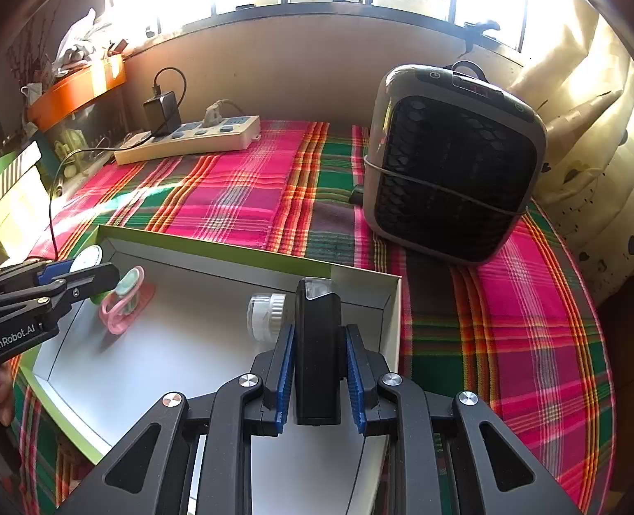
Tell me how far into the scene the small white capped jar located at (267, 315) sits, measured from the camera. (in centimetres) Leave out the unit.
12.2

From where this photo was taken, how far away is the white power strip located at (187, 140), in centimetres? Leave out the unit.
29.1

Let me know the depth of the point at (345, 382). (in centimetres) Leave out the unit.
12.3

